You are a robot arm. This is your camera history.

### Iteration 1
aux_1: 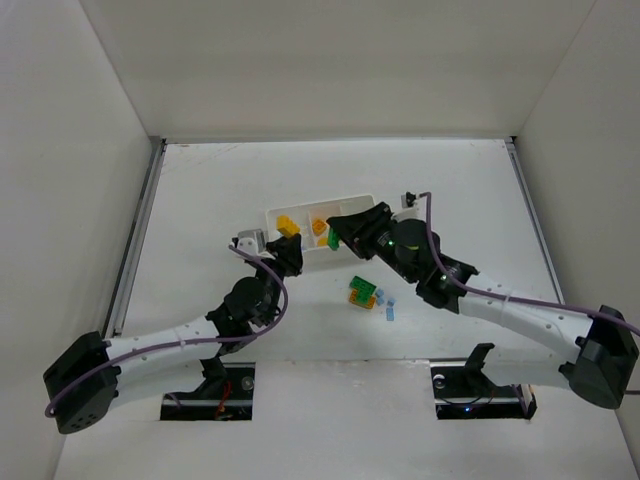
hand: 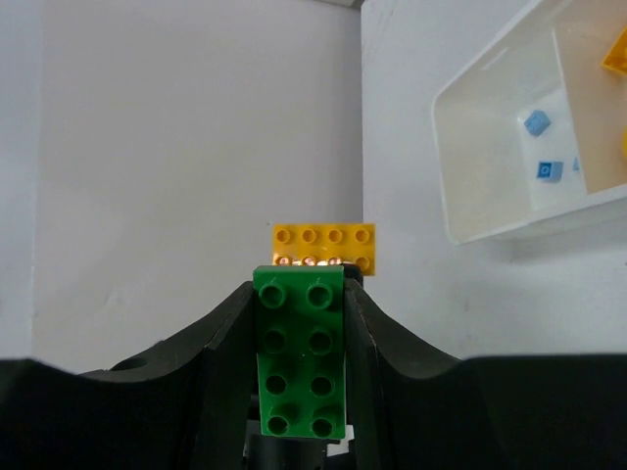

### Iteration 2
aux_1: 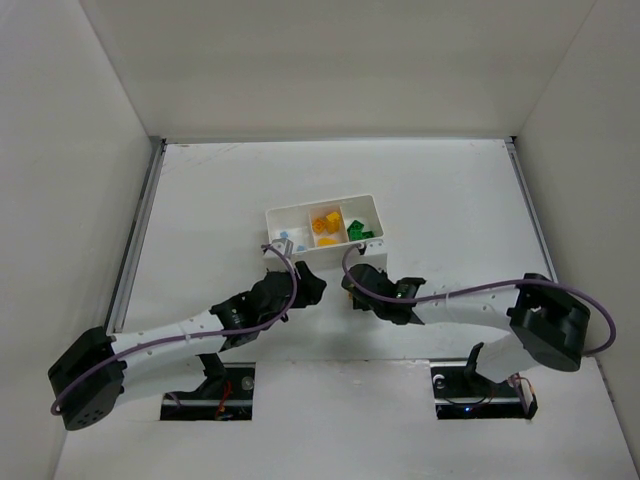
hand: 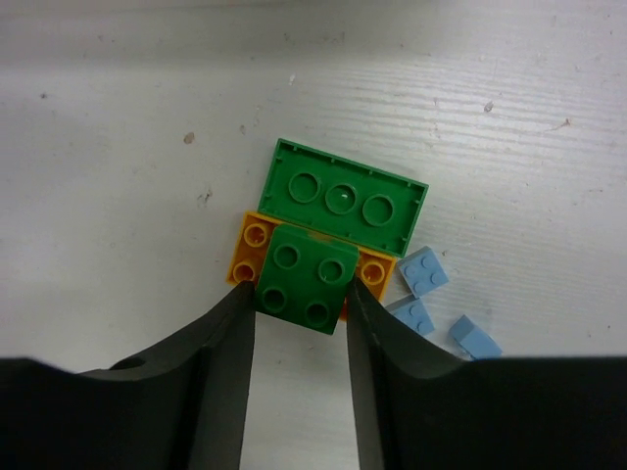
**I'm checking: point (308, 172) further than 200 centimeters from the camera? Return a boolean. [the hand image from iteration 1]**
False

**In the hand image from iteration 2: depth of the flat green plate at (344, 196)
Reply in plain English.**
Estimated at 16.0 centimeters.

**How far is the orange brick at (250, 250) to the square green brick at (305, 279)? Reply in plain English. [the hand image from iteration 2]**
approx 3.2 centimeters

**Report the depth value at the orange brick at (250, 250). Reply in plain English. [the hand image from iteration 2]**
It's roughly 15.8 centimeters from the lens.

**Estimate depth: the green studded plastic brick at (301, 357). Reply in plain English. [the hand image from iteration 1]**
Roughly 13.1 centimeters.

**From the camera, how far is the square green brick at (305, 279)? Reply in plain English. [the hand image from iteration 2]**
Its depth is about 13.7 centimeters.

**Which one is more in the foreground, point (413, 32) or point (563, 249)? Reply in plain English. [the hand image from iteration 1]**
Closer: point (563, 249)

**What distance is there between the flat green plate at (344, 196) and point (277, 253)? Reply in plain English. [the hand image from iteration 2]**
I'd say 4.2 centimeters.

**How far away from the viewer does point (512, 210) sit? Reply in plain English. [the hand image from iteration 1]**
It's about 35.0 centimeters away.

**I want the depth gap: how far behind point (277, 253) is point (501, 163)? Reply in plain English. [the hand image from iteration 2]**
Point (501, 163) is farther by 2.8 centimeters.

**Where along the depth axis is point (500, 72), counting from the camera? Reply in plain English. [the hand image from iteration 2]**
Maybe 15.9 centimeters.

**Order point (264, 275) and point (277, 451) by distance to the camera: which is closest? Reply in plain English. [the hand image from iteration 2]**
Should be point (264, 275).

